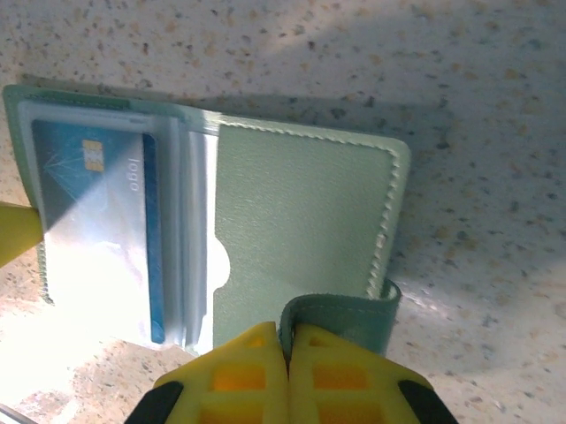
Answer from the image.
Is distance camera to the spot at x=242, y=221 smaller than 58 millimeters? (Y/N) Answer: N
What's the z-distance of the spot at x=364, y=144 from the camera? Answer: around 97 millimeters
Length of the straight line joining the spot at x=251, y=132 and the spot at x=336, y=160? Answer: around 27 millimeters
More than 75 millimeters between the camera and the spot at x=413, y=209? (Y/N) Answer: Y
How far away from the viewer does the spot at x=279, y=98 sit? Answer: around 110 millimeters
The spot at x=251, y=132: less than 230 millimeters from camera? (Y/N) Answer: Y
